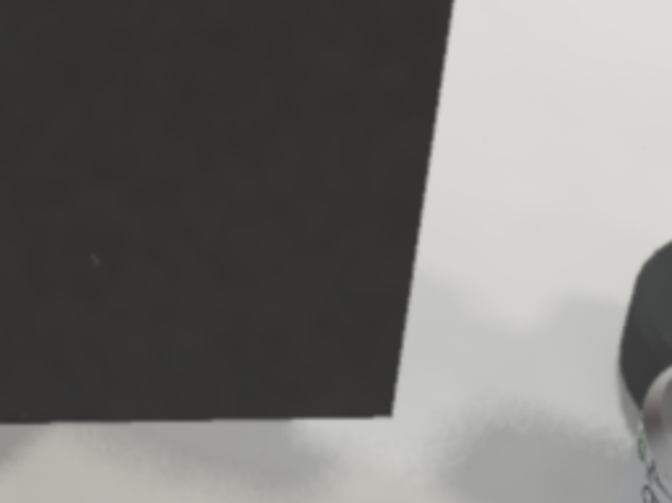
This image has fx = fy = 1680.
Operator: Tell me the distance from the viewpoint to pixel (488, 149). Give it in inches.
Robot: ~29.5 inches
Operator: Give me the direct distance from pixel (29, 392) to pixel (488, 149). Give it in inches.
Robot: ~15.8 inches
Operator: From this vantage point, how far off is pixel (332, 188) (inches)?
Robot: ~14.0 inches
